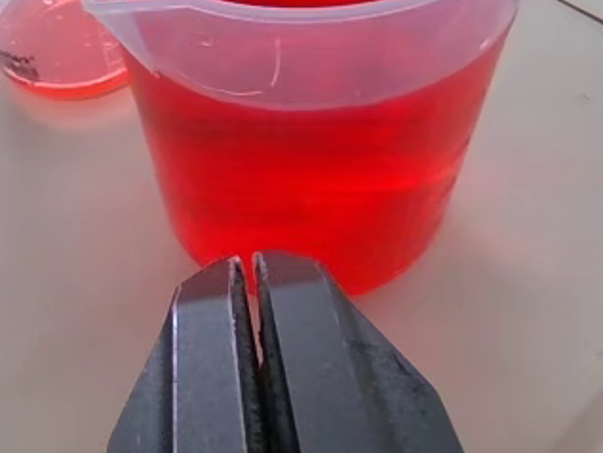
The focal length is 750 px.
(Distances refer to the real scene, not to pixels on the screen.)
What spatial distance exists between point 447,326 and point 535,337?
0.019m

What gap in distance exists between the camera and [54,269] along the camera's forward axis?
0.195m

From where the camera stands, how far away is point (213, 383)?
0.221 ft

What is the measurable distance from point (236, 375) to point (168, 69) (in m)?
0.080

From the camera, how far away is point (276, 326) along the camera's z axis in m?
0.073

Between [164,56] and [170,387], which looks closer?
[170,387]

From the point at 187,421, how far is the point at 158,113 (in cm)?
9.5

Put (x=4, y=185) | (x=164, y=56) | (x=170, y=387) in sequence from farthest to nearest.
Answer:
(x=4, y=185) → (x=164, y=56) → (x=170, y=387)

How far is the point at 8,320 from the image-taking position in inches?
7.29

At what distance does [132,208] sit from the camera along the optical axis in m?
0.209

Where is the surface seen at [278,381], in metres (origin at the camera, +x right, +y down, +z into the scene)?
(-0.002, 0.014, 0.068)

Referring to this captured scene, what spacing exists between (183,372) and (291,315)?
12 millimetres

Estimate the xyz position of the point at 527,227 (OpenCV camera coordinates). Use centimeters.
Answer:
(5.6, 0.1, 20.2)

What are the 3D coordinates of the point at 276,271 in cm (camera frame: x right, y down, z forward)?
(-0.3, 0.5, 8.1)

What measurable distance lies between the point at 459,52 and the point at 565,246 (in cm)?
7.9

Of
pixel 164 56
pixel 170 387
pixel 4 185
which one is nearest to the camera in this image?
pixel 170 387

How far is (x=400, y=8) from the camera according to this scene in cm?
12.2

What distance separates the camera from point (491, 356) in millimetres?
179

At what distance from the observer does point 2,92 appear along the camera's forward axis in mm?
230

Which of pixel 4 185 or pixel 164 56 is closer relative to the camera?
pixel 164 56

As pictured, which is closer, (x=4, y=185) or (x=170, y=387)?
(x=170, y=387)

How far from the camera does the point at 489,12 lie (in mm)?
136

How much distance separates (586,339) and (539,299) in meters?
0.014
